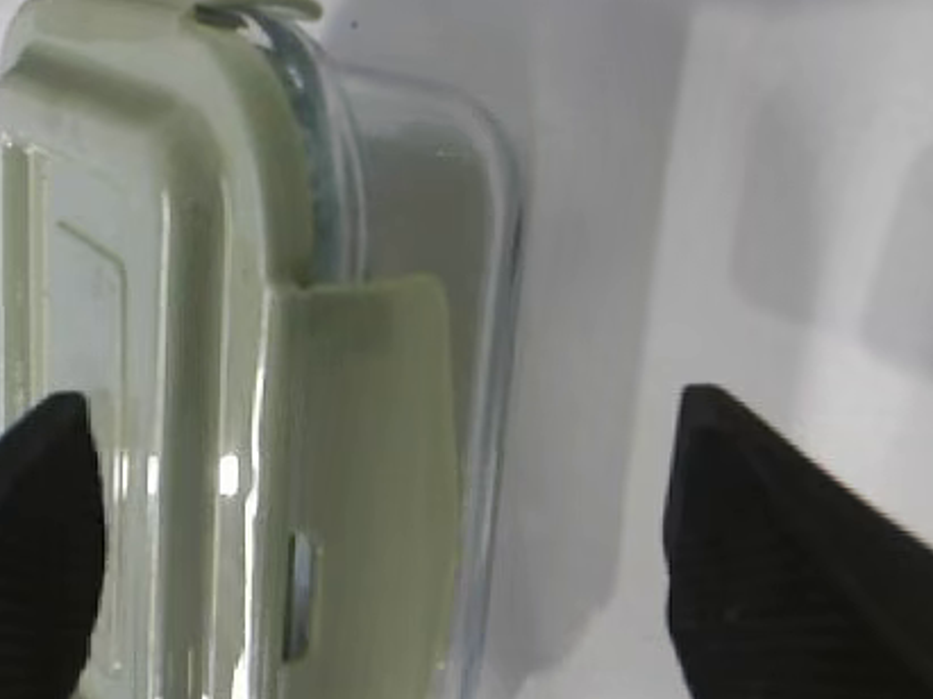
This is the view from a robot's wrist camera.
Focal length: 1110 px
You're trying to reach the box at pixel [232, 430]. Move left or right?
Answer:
left
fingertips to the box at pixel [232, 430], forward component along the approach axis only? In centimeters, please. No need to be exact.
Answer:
2 cm
